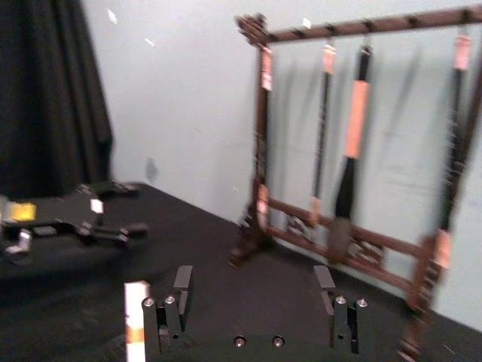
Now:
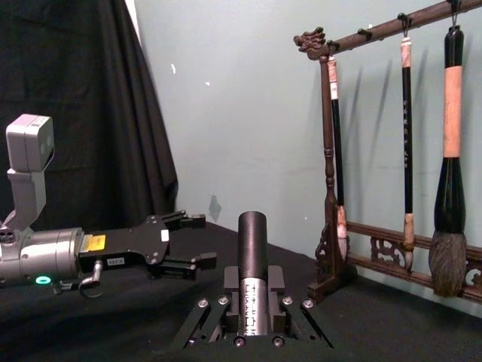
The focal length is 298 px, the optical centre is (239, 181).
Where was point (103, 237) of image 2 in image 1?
[29, 205]
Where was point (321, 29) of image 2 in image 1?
[260, 15]
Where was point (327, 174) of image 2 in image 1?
[254, 154]
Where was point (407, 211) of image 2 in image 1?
[314, 195]
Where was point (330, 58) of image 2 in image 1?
[264, 48]
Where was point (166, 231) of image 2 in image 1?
[99, 202]
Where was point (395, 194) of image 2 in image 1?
[311, 177]
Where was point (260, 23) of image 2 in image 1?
out of view
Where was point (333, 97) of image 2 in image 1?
[264, 86]
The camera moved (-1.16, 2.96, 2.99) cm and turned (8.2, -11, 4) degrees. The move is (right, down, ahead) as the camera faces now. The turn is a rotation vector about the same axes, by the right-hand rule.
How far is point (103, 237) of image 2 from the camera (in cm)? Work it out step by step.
Same point in image 1: (29, 205)
Lens distortion: small
Without the rotation = (29, 205) rotated by (-8.2, 11, -4) degrees = (105, 256)
Shift in y = 256 - 237 = 19 px
Pixels from centre = 256 - 181 = 75 px
Depth = (focal length · move down - pixels from centre · move ahead) / shift = (298 · 2.96 - 75 · 2.99) / 19 = (882.08 - 224.25) / 19 = 657.83 / 19 = 34.6 cm
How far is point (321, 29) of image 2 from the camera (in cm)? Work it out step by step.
Same point in image 1: (260, 15)
Lens distortion: small
Without the rotation = (260, 15) rotated by (-8.2, 11, -4) degrees = (306, 61)
Shift in y = 61 - 29 = 32 px
Pixels from centre = 61 - 181 = -120 px
Depth = (focal length · move down - pixels from centre · move ahead) / shift = (298 · 2.96 - (-120) · 2.99) / 32 = (882.08 - (-358.8)) / 32 = 1240.88 / 32 = 38.8 cm
